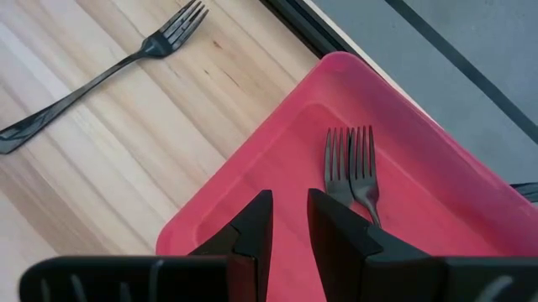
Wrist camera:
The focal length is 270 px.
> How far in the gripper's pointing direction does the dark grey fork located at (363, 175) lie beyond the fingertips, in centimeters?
11.7 cm.
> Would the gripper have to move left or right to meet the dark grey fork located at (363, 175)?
Right.
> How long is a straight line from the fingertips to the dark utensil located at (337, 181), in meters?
0.133 m.
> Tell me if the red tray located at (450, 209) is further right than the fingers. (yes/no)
Yes.
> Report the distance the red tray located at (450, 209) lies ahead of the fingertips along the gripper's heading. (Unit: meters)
0.111 m.
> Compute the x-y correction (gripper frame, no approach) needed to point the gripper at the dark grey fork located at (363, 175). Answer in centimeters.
Right: 7.2 cm, down: 4.5 cm.
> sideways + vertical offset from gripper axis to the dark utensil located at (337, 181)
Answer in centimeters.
Right: 4.9 cm, down: 4.9 cm.
